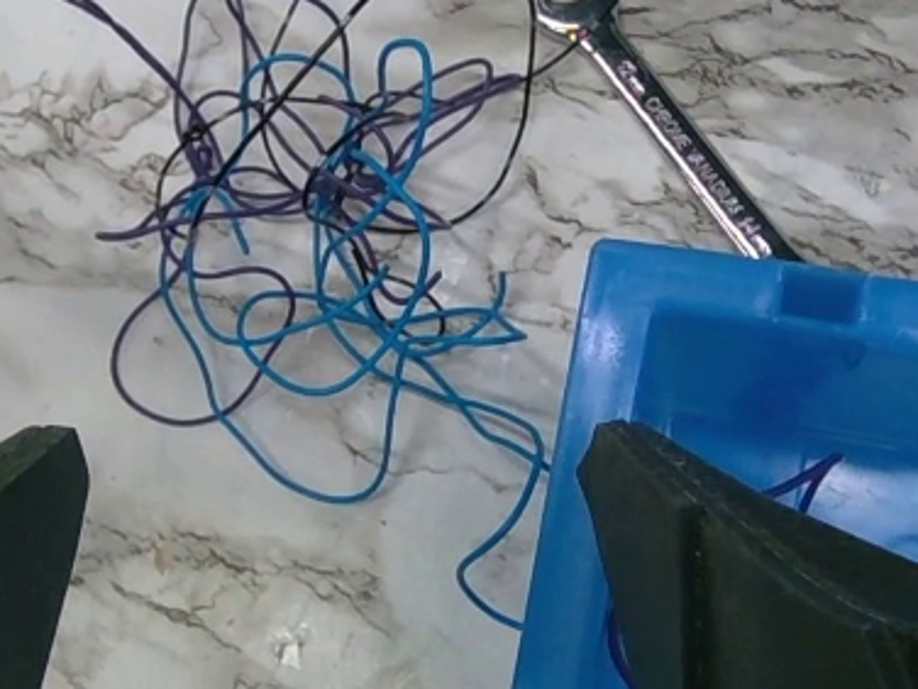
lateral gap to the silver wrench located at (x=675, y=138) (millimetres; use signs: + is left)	-93
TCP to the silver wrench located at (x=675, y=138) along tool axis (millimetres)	134
